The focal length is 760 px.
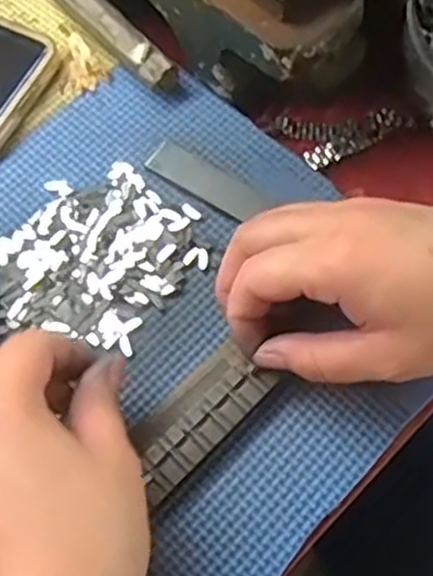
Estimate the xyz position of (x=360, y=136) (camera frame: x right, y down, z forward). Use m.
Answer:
(0.073, -0.078, 0.388)

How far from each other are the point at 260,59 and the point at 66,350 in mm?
156

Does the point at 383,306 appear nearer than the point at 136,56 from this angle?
Yes

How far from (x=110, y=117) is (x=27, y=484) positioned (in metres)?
0.220

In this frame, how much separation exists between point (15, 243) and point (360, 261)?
170mm

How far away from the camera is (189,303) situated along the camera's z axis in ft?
1.141

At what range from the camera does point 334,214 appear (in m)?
0.286

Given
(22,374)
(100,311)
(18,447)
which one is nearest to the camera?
(18,447)

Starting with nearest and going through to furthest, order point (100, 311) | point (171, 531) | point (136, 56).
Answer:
point (171, 531) → point (100, 311) → point (136, 56)

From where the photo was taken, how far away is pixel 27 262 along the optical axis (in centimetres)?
35.2

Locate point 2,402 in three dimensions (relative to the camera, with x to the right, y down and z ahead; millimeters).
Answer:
(-68, 36, 243)

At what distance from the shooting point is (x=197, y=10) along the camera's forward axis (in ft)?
1.152

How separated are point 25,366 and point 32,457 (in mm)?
38

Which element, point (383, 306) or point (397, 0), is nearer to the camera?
point (383, 306)

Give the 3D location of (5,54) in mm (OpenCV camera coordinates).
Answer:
(-109, -121, 398)

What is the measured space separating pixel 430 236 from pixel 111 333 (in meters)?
0.147

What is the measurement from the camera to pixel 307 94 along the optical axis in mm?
396

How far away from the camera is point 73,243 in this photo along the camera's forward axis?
355 mm

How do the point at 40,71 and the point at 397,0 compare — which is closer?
the point at 397,0

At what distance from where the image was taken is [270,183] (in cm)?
37.2

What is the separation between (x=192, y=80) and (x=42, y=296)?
0.142m

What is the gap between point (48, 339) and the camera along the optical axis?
11.08 inches

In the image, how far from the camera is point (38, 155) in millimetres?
385
